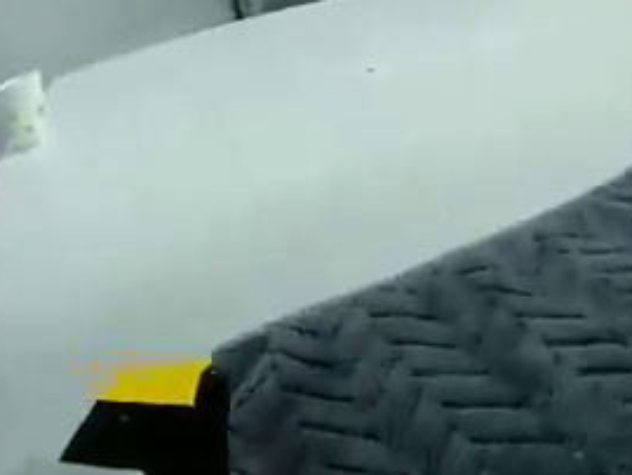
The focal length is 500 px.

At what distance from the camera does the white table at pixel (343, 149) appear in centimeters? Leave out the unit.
37.8
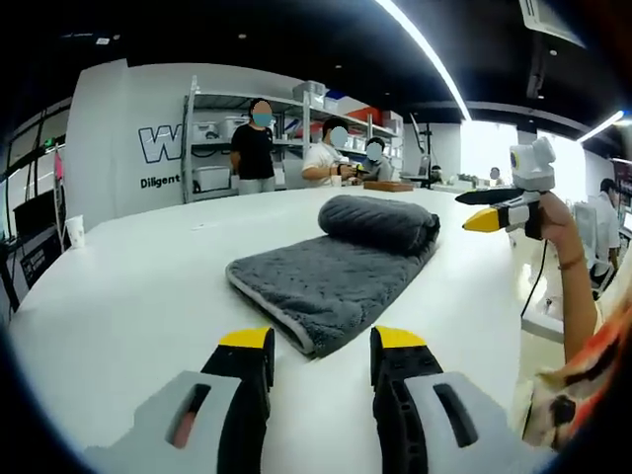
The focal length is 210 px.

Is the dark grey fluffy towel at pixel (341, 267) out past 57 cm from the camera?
No
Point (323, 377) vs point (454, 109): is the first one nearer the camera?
Yes
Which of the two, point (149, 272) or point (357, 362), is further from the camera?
point (149, 272)
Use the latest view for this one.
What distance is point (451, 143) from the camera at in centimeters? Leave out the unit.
491.9
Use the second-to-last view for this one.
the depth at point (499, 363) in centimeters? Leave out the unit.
18.0
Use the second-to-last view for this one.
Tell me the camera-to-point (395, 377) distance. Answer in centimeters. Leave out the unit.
18.4
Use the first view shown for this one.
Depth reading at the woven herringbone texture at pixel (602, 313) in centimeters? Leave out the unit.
18.3
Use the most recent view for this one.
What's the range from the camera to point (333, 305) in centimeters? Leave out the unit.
15.8
